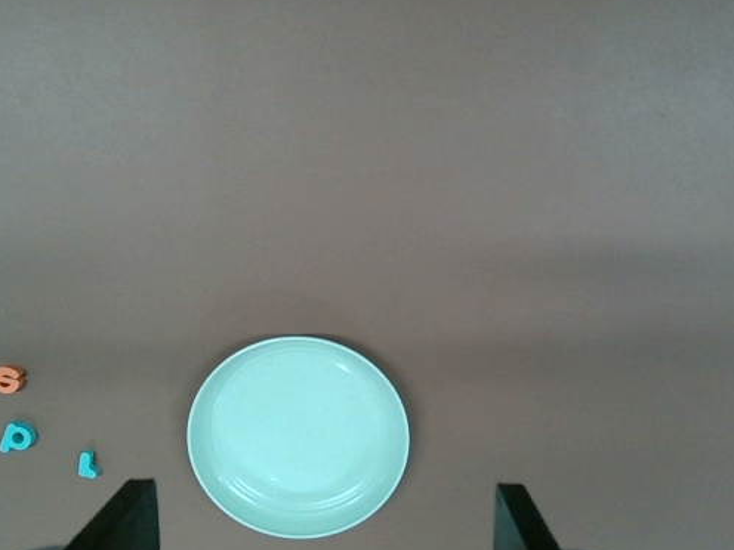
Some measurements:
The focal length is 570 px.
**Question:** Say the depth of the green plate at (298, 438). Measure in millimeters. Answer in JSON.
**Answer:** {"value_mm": 528}

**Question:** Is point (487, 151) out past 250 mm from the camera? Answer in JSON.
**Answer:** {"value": true}

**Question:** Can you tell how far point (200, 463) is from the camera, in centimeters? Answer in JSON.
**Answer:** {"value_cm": 51.2}

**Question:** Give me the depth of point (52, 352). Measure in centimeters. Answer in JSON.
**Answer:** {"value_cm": 51.2}

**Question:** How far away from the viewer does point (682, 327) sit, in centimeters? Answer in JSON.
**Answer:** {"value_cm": 51.5}

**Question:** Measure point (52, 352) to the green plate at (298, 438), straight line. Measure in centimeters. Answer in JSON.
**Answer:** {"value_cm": 23.5}

